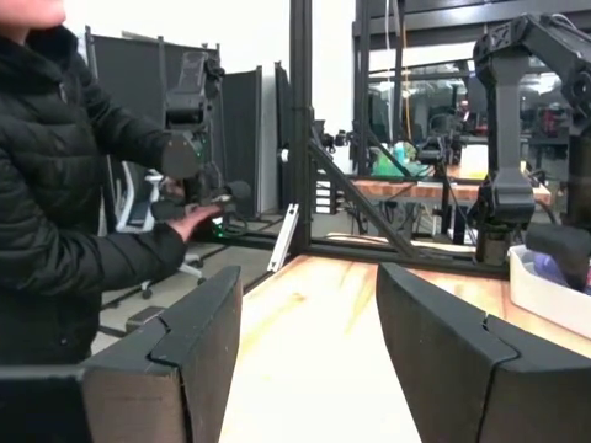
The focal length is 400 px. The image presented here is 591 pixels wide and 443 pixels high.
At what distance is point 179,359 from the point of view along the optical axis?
2.30 inches

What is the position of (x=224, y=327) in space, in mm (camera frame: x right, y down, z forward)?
(-15, 22, 82)

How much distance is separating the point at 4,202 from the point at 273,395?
0.396m

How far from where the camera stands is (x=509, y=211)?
65.6 cm

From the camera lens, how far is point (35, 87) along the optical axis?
50.7cm

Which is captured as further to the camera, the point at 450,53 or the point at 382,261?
the point at 450,53

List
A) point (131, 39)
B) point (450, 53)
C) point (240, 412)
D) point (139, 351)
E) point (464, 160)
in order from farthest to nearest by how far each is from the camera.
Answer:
point (450, 53)
point (131, 39)
point (464, 160)
point (240, 412)
point (139, 351)

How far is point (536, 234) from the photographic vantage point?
0.502 meters

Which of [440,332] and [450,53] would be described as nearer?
[440,332]

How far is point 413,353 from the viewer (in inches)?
3.42

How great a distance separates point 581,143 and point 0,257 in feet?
2.367

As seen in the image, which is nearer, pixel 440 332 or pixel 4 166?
pixel 440 332

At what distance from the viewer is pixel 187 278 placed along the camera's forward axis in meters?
3.049

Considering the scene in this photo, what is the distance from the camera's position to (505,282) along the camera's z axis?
0.684 metres

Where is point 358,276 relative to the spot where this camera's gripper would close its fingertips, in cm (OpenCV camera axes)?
(10.7, 8.0, 61.5)

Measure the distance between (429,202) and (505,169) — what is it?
1149 mm

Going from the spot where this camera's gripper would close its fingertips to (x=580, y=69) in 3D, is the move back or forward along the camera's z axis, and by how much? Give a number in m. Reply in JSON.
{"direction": "forward", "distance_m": 0.362}

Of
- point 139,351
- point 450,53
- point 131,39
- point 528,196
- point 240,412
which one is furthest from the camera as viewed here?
point 450,53

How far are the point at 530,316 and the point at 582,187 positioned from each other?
7.43 inches

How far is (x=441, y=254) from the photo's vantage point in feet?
2.510

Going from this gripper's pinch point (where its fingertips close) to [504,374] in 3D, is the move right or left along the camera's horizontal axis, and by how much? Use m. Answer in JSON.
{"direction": "right", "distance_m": 0.024}

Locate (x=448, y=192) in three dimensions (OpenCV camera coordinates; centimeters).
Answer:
(65.0, -12.3, 172.4)

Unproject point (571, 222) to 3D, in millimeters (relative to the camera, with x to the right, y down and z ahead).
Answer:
(348, 1, 514)

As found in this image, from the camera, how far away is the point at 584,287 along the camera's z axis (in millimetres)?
520

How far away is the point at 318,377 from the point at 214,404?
0.380m

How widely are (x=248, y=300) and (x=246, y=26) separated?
154.39 inches

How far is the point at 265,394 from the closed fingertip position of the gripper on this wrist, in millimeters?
333
